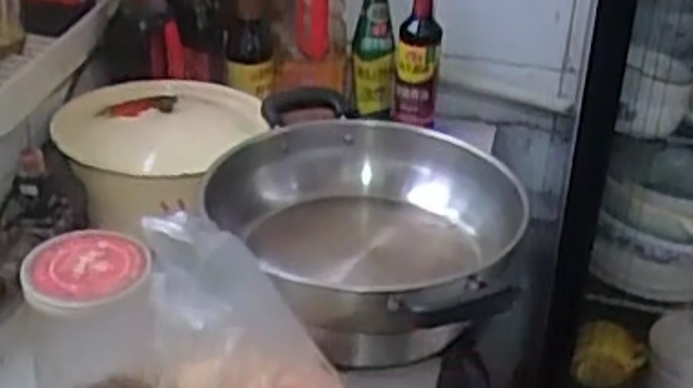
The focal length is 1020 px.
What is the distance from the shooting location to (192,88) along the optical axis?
1233 millimetres

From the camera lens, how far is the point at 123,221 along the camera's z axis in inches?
44.61

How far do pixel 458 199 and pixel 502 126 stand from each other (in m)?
0.442

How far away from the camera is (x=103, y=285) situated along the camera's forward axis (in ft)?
2.639

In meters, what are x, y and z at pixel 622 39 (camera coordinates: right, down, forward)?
(0.296, -0.166, 1.079)

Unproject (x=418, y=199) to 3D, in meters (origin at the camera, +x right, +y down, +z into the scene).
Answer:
(0.080, 0.006, 1.124)

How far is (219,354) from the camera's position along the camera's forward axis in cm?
88.3

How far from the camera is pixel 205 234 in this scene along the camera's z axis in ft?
2.517

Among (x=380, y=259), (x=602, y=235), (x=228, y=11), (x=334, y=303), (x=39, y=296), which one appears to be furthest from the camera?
(x=228, y=11)

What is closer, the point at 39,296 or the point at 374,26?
the point at 39,296

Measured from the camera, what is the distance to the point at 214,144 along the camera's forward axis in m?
1.189

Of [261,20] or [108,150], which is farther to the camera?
[261,20]

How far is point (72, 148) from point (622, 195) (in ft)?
2.047

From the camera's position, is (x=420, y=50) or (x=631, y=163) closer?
(x=631, y=163)

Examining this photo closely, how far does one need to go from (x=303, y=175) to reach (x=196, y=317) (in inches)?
12.85

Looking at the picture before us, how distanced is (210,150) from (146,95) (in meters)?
0.116

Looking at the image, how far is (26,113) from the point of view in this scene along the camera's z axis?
1142 mm

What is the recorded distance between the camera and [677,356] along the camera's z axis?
1.280m

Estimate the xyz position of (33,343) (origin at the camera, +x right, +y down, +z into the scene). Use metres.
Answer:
(-0.291, 0.140, 0.970)

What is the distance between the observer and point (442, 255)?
1.108 m

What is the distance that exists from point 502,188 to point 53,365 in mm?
481

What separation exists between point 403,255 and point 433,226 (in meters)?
0.048

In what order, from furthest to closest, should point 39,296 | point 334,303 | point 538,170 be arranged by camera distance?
point 538,170, point 334,303, point 39,296
